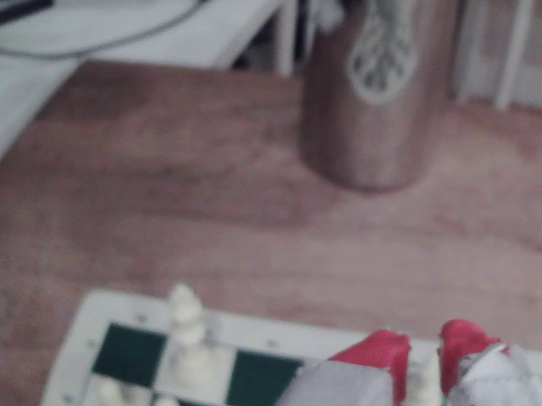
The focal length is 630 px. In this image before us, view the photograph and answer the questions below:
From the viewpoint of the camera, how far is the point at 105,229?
425 millimetres

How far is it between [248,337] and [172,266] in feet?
0.26

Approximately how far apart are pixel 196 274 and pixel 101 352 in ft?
0.29

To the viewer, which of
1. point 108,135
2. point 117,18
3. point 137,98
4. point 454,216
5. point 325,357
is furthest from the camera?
point 117,18

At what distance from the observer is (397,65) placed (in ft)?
1.28

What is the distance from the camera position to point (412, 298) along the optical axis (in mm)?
383

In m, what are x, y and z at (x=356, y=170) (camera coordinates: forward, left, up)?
(0.454, -0.062, 0.024)

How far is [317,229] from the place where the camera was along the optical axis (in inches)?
17.13

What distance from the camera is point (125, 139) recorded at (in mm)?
519

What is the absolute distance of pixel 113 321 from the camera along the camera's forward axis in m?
0.36

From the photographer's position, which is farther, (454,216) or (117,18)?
(117,18)

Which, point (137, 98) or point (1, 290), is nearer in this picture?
point (1, 290)

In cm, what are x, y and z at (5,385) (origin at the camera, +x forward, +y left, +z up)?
(30.8, 15.9, -10.2)

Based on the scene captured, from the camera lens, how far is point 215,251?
413mm

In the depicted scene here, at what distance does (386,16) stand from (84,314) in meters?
0.26

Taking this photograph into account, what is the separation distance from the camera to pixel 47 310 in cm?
36.0

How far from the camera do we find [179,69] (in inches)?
24.87

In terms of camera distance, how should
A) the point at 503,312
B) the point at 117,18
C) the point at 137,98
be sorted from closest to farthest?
1. the point at 503,312
2. the point at 137,98
3. the point at 117,18

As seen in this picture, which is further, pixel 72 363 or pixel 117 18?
pixel 117 18

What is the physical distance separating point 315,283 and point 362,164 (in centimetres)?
10.4

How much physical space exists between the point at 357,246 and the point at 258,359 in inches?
4.71

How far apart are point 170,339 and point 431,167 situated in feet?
0.86

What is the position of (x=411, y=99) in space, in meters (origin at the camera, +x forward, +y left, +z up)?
(0.414, -0.094, 0.071)
